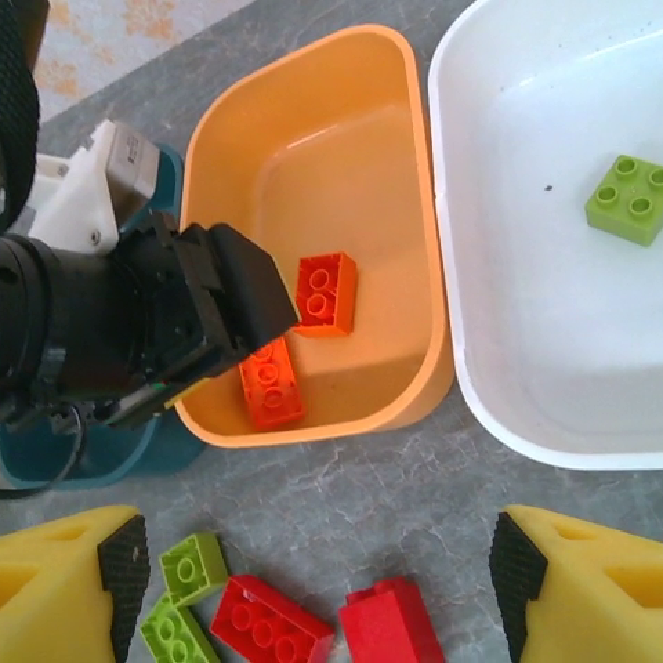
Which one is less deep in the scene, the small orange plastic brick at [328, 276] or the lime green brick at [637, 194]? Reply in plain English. For the small orange plastic brick at [328, 276] versus the lime green brick at [637, 194], closer to the camera is the lime green brick.
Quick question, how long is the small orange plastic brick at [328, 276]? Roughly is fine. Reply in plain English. The longest measurement of the small orange plastic brick at [328, 276] is around 2 inches.
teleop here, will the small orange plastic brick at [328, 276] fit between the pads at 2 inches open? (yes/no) Yes
